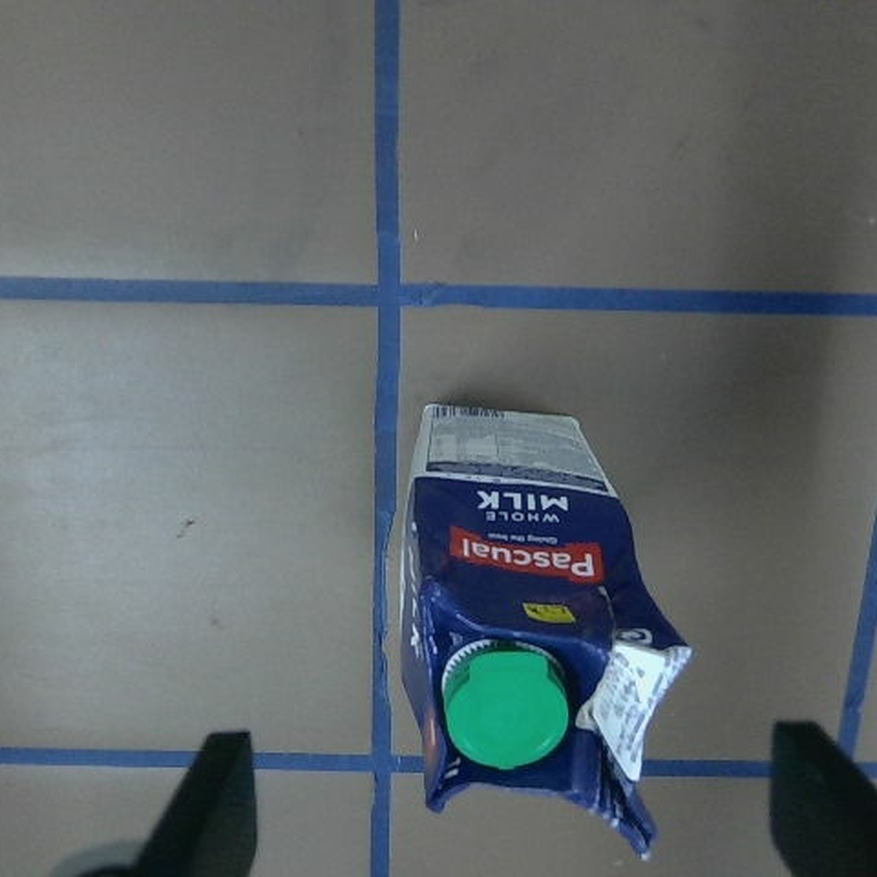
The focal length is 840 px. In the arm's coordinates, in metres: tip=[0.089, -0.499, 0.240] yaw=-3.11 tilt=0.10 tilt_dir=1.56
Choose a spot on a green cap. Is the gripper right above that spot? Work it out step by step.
Green cap: pixel (507, 711)
Spot straight below the gripper: (495, 641)
Gap right in the image ~ 0.003 m
Gap up in the image ~ -0.019 m
Image right, in the arm's axes = (cos(yaw), sin(yaw)) = (cos(-3.11), sin(-3.11)) = (-1.000, -0.032)
Image up, in the arm's axes = (-sin(yaw), cos(yaw)) = (0.032, -1.000)
Move = gap right * image right + gap up * image up = 0.003 * (-1.000, -0.032) + (-0.019) * (0.032, -1.000) = (-0.004, 0.019) m
Target = tip + move = (0.089, -0.499) + (-0.004, 0.019) = (0.085, -0.480) m
Length of the move = sqrt((-0.004)**2 + 0.019**2) = 0.019 m
Lined up (within 0.02 m)? 0.019 < 0.02, so yes
